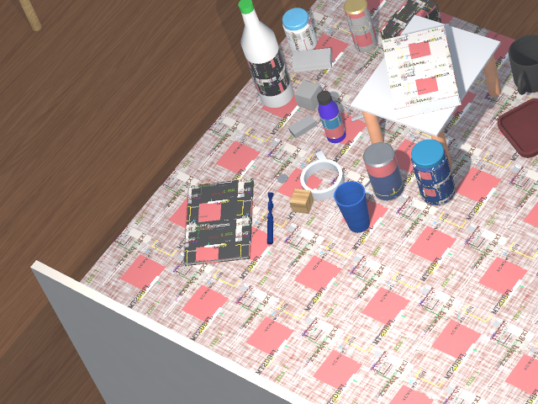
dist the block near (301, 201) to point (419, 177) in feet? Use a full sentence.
The distance from the block near (301, 201) to point (419, 177) is 0.9 feet.

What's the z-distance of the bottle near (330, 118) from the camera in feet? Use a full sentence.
Seen from the camera, the bottle near (330, 118) lies at a depth of 13.9 feet.

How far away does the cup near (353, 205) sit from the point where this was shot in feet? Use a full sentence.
In this image, the depth of the cup near (353, 205) is roughly 13.2 feet.

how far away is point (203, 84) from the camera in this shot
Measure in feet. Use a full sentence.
The distance from the camera to point (203, 84) comes out to 18.1 feet.

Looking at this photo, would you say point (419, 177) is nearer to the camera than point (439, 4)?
Yep

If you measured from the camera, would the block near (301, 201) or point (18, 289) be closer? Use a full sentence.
Of the block near (301, 201) and point (18, 289), the lower depth value goes to the block near (301, 201).

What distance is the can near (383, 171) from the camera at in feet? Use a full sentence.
From where the picture was taken, the can near (383, 171) is about 13.4 feet away.

